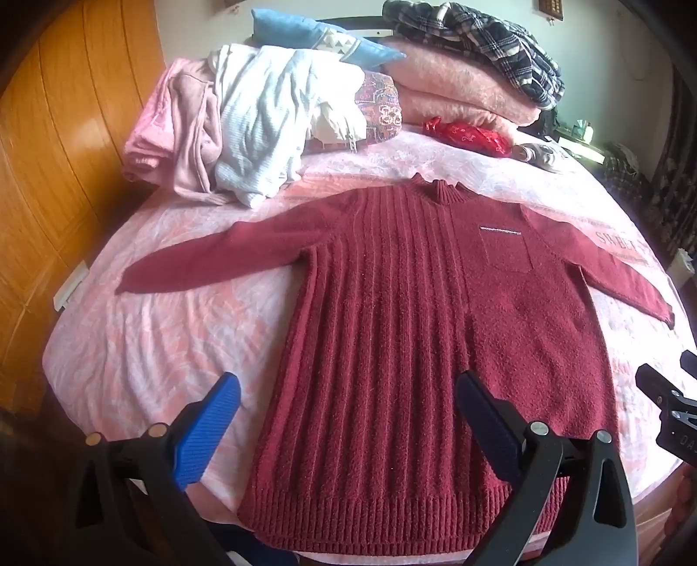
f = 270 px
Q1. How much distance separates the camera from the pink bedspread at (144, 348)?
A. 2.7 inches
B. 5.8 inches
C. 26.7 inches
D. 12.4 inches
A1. D

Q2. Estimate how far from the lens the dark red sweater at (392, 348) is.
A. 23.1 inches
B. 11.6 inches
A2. B

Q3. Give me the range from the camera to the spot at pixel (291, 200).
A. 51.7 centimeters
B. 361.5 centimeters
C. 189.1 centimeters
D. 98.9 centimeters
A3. A

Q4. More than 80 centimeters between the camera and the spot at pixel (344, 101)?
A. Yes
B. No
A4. B

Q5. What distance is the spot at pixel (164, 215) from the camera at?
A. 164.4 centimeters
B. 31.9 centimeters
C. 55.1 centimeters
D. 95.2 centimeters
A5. C

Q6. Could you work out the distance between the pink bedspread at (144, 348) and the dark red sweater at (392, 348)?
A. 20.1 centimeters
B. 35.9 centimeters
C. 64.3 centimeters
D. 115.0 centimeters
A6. B

